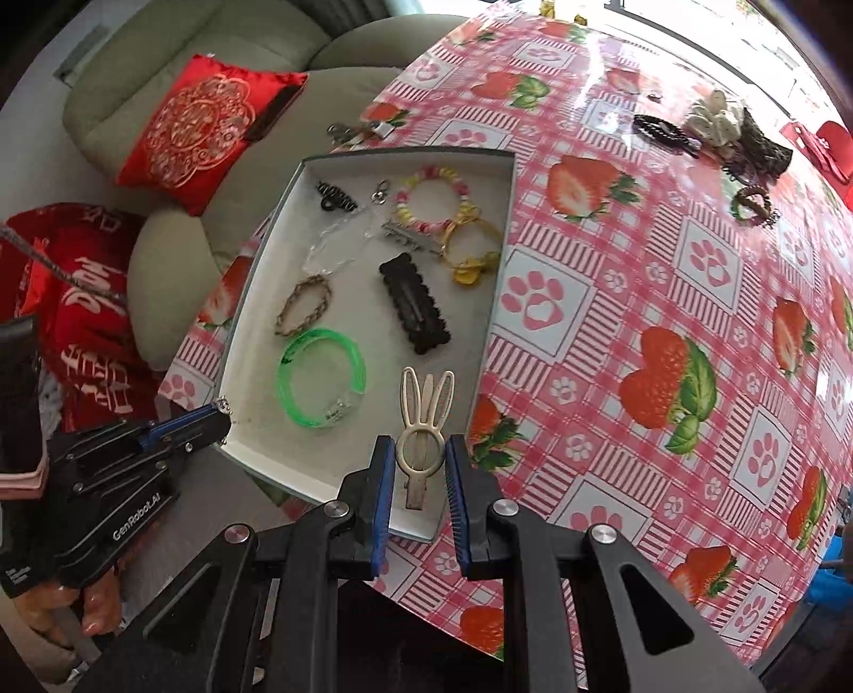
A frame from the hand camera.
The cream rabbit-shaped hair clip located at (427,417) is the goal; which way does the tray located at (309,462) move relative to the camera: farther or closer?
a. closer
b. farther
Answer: a
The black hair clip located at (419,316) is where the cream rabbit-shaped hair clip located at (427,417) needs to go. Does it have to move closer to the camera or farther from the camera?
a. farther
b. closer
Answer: a
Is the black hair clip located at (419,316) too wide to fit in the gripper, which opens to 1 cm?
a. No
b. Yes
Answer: b
